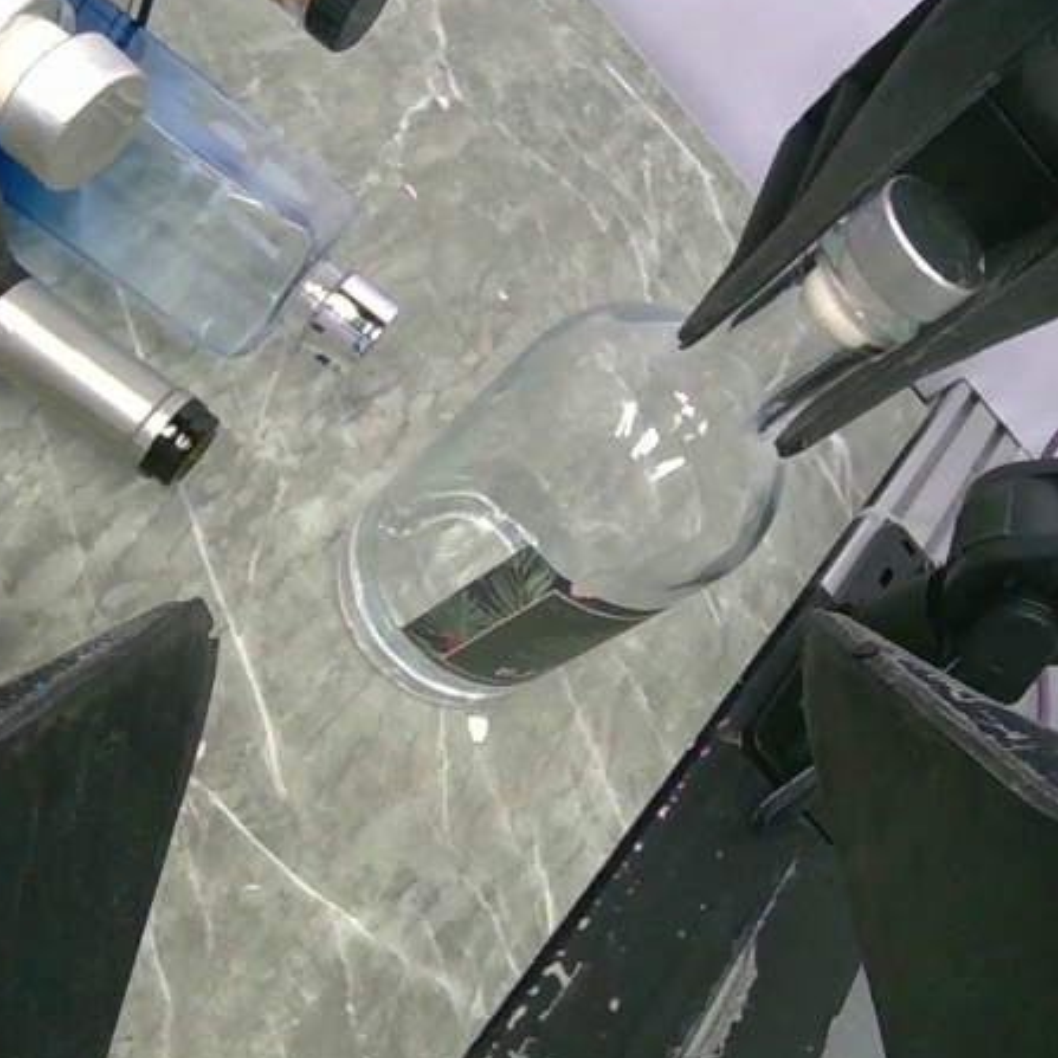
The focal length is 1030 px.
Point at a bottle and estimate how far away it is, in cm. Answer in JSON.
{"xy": [588, 502], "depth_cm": 28.2}
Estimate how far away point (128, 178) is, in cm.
32.7
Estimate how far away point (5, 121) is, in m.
0.21
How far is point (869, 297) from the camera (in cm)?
23.1
